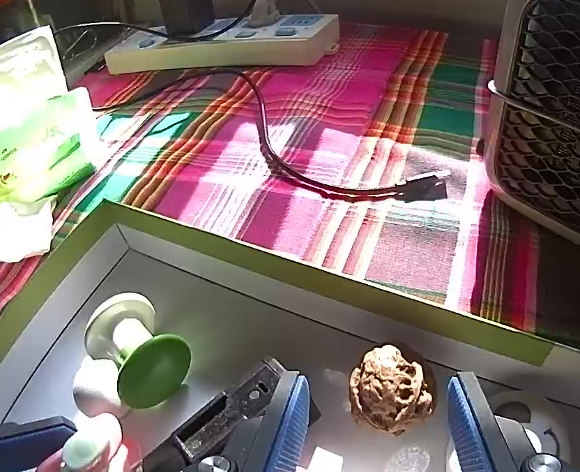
Please report the distance between the lens and the surface at column 254, row 380. about 13.7 cm
What's the camera depth reading for the surface at column 367, row 63? about 34.0 cm
Camera distance of the surface at column 77, row 62? about 50.5 cm
How far away does the surface at column 55, row 188 sit from the point where this was shot? about 27.3 cm
